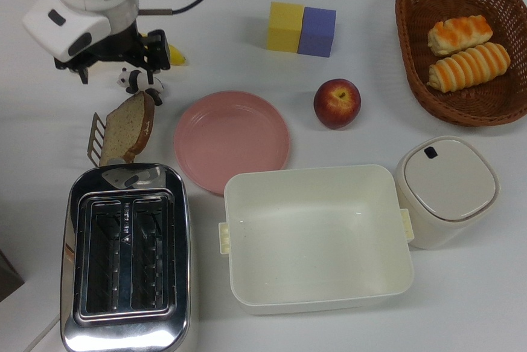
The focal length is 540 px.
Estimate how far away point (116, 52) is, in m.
0.664
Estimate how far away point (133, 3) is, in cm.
60.2
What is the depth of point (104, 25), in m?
0.592
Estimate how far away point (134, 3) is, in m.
0.610
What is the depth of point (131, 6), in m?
0.603
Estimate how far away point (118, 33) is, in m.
0.634
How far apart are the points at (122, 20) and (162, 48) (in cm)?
10.4
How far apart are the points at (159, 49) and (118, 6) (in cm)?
12.8
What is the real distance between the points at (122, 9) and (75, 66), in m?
0.177
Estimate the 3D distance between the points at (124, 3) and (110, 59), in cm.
15.1
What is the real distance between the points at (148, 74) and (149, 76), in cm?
0.8
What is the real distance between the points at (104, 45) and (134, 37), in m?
0.043
